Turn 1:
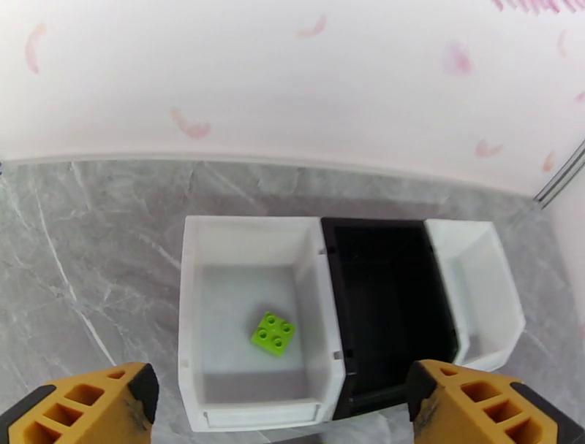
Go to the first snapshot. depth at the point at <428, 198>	43.6 centimeters
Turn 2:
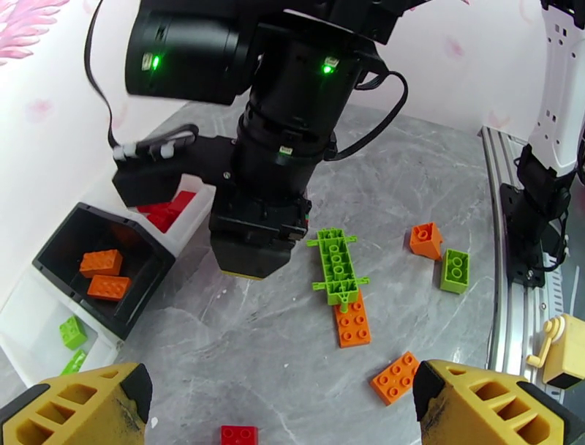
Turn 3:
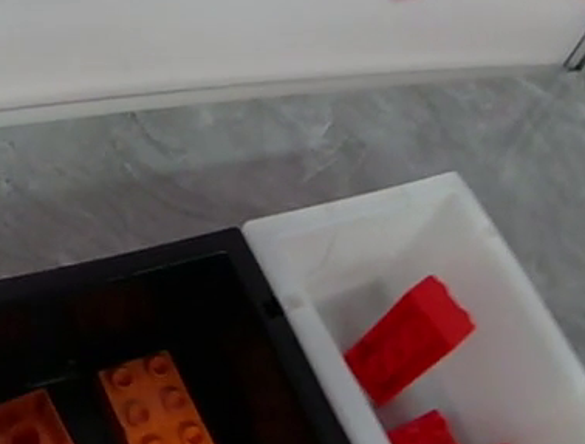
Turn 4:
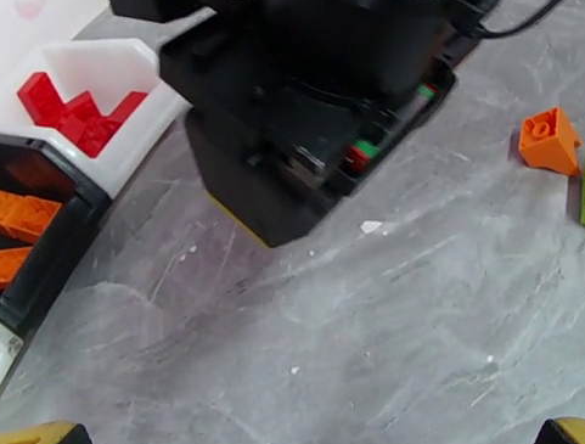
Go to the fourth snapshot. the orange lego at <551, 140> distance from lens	29.8 centimeters
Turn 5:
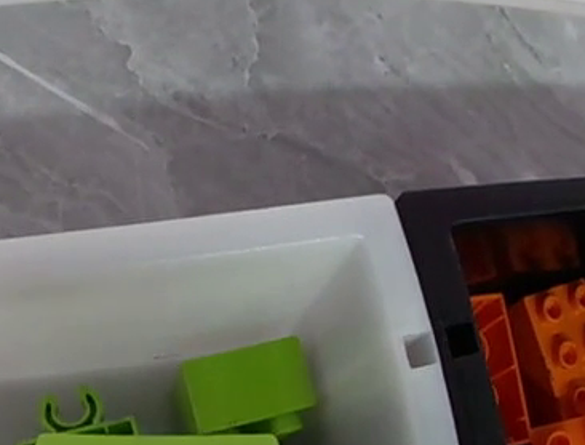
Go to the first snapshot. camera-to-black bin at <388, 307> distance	32.7 centimeters
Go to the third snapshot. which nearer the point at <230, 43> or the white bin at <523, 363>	the white bin at <523, 363>
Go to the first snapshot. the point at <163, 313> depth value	28.3 centimeters
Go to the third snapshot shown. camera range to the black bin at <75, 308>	20.9 centimeters
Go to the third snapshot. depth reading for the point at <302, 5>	39.6 centimeters
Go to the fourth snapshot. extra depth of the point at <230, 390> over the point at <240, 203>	9.2 centimeters
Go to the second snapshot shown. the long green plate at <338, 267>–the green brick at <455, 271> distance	14.4 centimeters
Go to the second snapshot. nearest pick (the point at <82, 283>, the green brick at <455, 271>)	the green brick at <455, 271>
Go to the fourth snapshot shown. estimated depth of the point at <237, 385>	27.6 centimeters
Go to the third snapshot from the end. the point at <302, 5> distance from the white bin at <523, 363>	25.4 centimeters
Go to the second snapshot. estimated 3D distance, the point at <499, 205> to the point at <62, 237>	66.6 centimeters
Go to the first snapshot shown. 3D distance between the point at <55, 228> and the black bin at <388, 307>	41.7 centimeters
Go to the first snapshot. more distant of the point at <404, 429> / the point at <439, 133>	the point at <439, 133>
